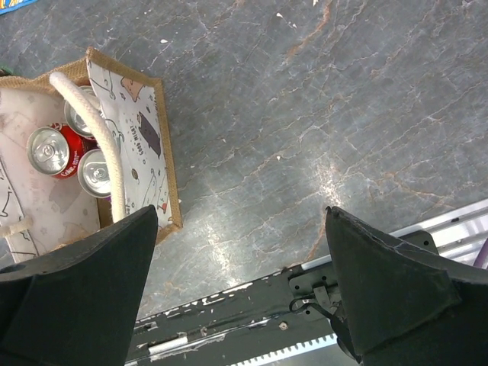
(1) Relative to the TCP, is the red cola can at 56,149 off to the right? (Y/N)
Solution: N
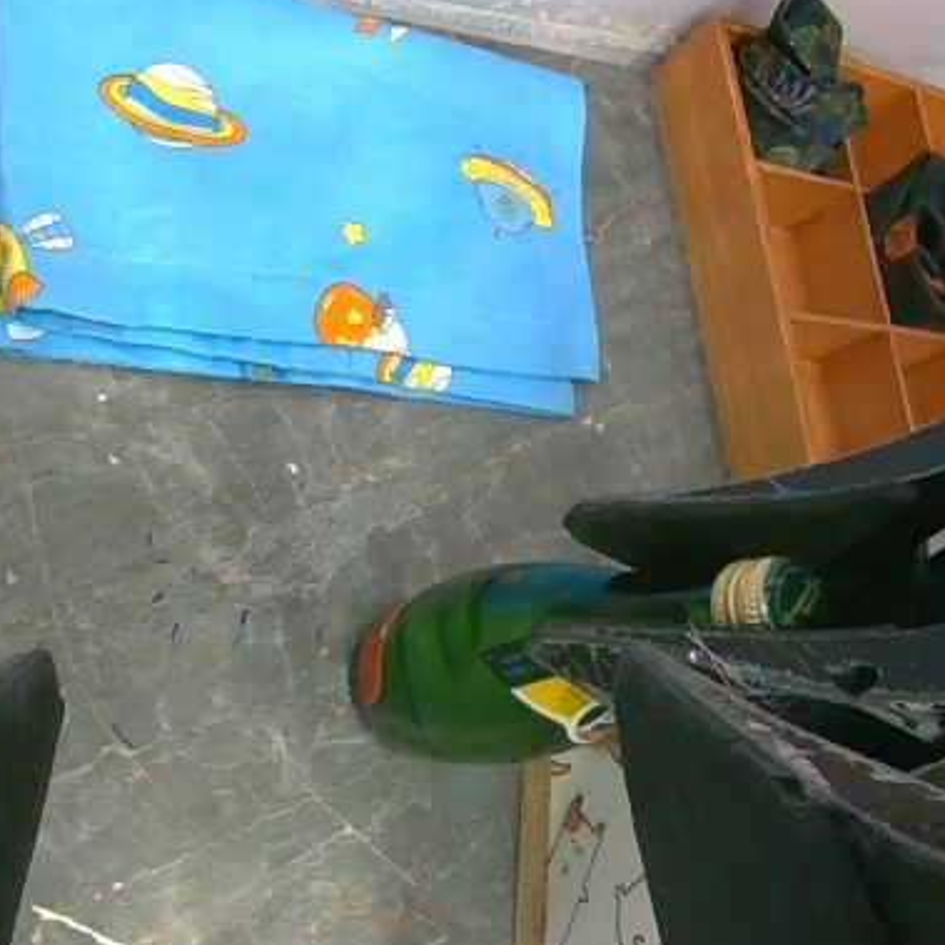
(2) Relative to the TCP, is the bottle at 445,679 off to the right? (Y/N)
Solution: Y
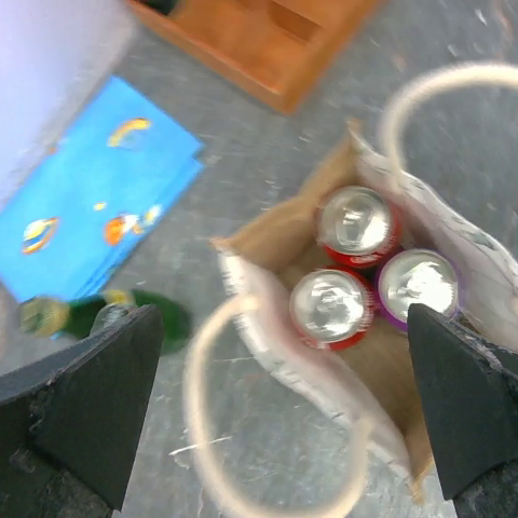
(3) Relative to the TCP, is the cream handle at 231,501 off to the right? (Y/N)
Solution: N
